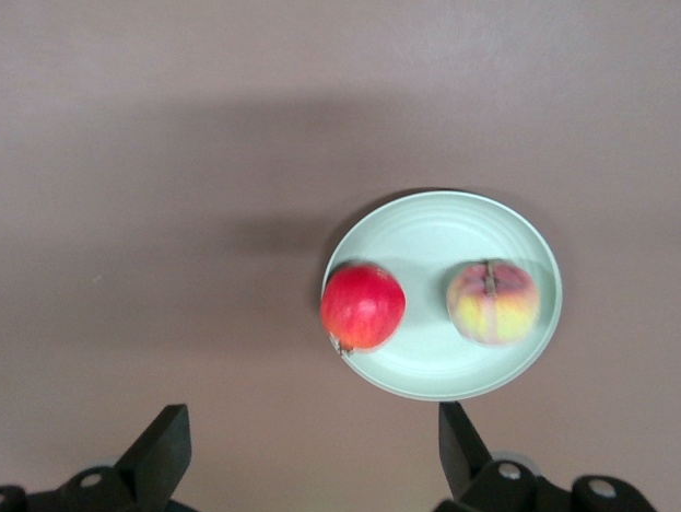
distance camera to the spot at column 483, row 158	15.1 in
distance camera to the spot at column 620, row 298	16.4 in
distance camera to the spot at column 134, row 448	4.7 in
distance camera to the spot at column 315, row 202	16.5 in
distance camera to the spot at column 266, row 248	17.5 in
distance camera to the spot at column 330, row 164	15.9 in
